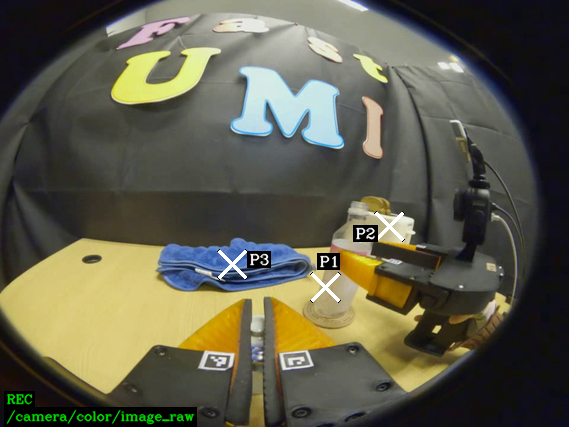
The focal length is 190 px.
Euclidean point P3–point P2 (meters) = 0.40
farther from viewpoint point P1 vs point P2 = point P2
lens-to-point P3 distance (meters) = 0.39
